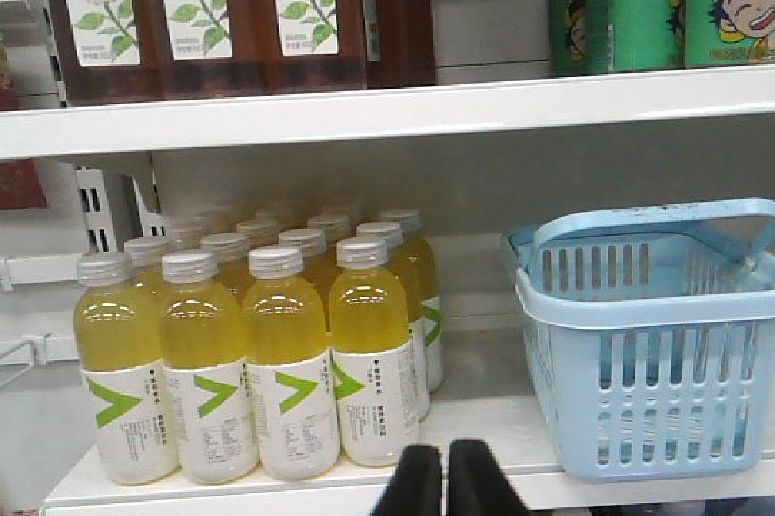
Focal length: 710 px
Determine whether the basket is within 20 centimetres of the end-effector fingertips.
[1] Yes
[2] No
Answer:
2
